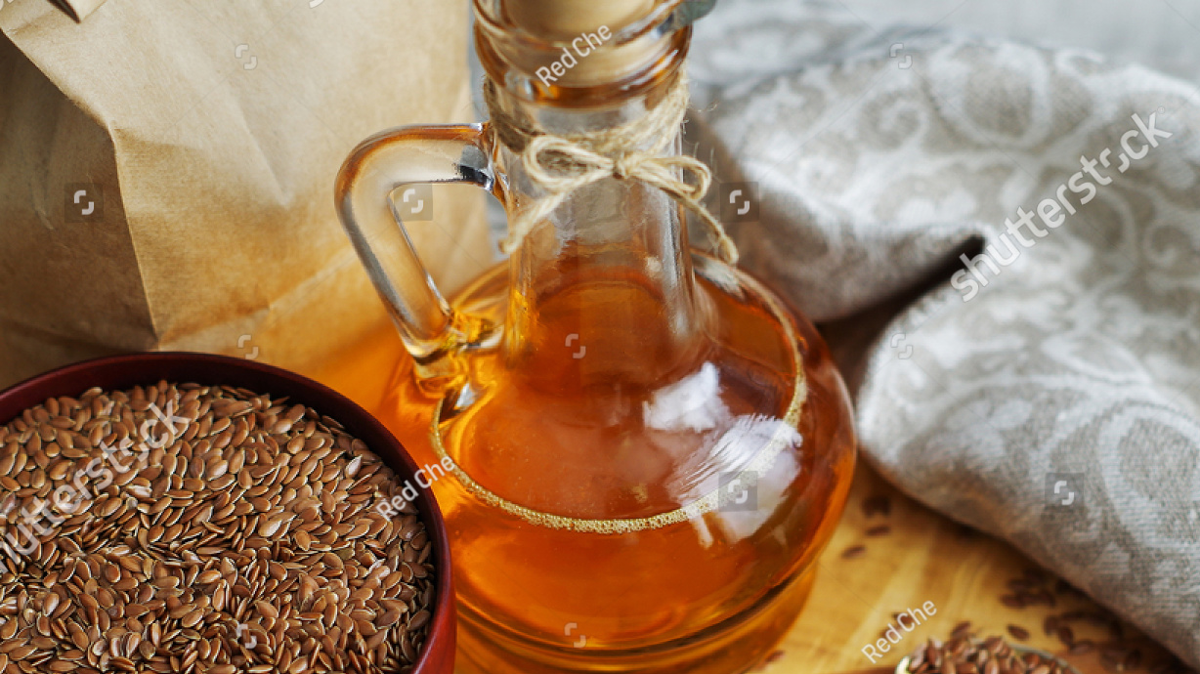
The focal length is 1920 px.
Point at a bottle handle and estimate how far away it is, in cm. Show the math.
Position in the image: (392, 237)
Opposite edges: (407, 129), (421, 378)
Span in the image = √((421 - 407)² + (378 - 129)²) = 249 px
Physical span ≈ 4.7 cm
Distance = focal length · physical span / span in the image = 1920 · 4.7 / 249 = 36.2 cm
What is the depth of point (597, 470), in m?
0.360
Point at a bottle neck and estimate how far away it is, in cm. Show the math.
Position in the image: (598, 252)
Opposite edges: (580, 94), (607, 381)
Span in the image = √((607 - 580)² + (381 - 94)²) = 288 px
Physical span ≈ 5.3 cm
Distance = focal length · physical span / span in the image = 1920 · 5.3 / 288 = 35.3 cm
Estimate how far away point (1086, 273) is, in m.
0.455
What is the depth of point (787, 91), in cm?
45.4
